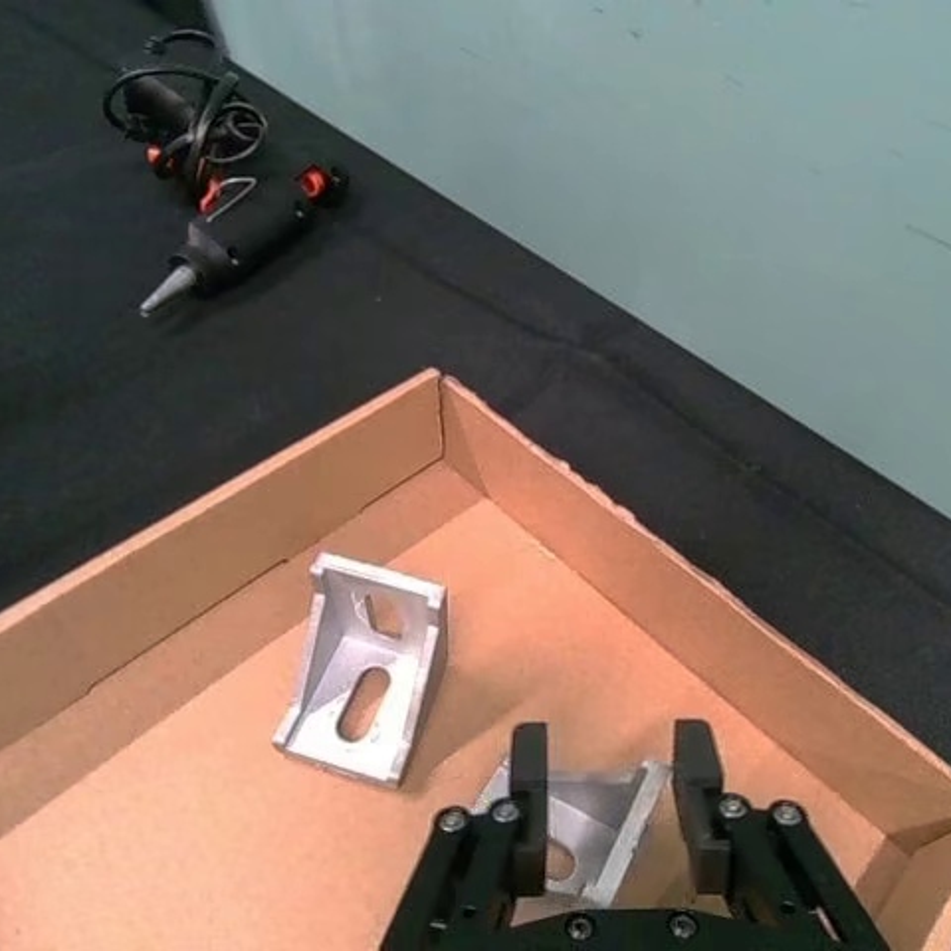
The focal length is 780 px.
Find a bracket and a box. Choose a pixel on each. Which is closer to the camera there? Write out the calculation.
Bracket: pixel (345, 644), depth ~ 22.2 cm
Box: pixel (111, 803), depth ~ 19.7 cm
Compare the depths: 19.7 < 22.2
Closer: box
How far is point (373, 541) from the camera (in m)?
0.255
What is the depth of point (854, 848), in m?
0.208
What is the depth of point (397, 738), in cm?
20.8
